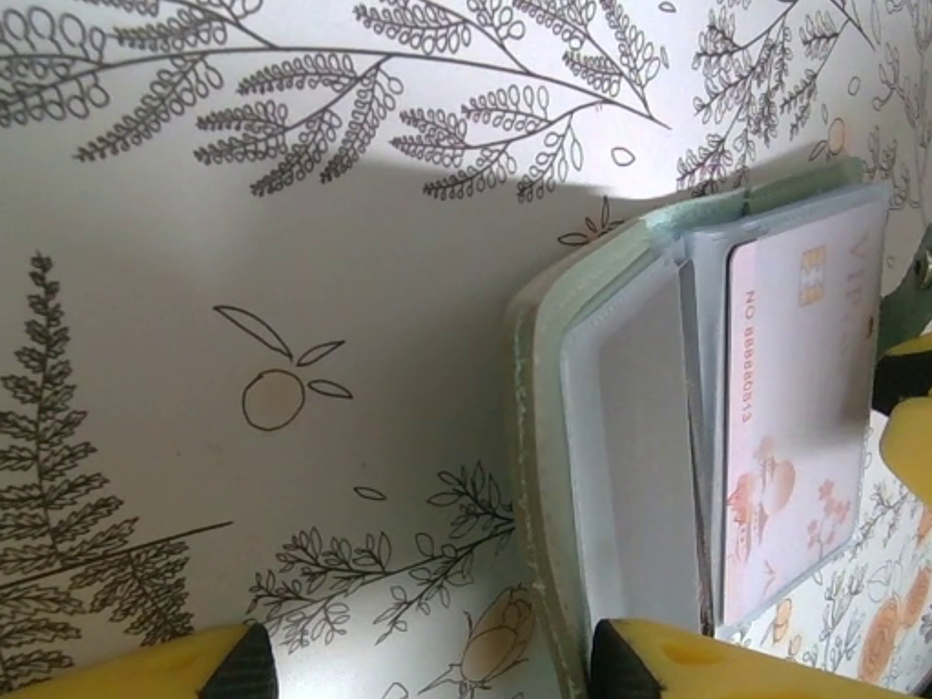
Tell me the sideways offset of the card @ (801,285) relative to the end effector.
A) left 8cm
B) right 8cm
B)

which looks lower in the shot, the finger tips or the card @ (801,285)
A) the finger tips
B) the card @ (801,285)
A)

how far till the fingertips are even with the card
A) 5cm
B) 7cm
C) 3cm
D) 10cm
B)

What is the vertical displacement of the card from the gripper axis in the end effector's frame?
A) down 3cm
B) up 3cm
B)

